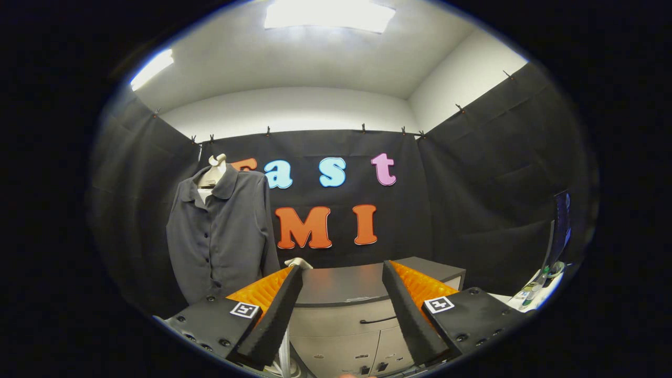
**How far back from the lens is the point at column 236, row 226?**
1.5 ft

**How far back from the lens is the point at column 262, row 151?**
4.3 ft

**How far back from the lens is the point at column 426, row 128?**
6.5 ft

